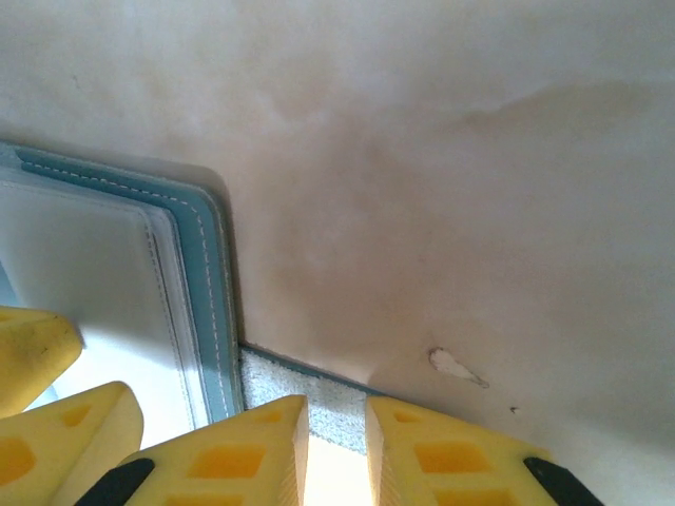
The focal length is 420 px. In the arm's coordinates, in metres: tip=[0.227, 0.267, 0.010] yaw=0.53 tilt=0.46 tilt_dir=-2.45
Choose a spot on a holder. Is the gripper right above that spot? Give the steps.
Holder: pixel (206, 274)
Going straight down, the gripper lands at: (345, 406)
Gap right in the picture ≈ -0.030 m
Gap up in the picture ≈ 0.030 m
Picture right, in the arm's axes = (cos(yaw), sin(yaw)) = (cos(0.53), sin(0.53)) = (0.863, 0.506)
Picture up, in the arm's axes = (-sin(yaw), cos(yaw)) = (-0.506, 0.863)
Move = gap right * picture right + gap up * picture up = -0.030 * (0.863, 0.506) + 0.030 * (-0.506, 0.863) = (-0.041, 0.011) m
New position = tip + move = (0.227, 0.267) + (-0.041, 0.011) = (0.186, 0.278) m
Distance to move = sqrt((-0.041)^2 + 0.011^2) = 0.042 m
Lined up (within 0.02 m)? 0.042 >= 0.02, so no
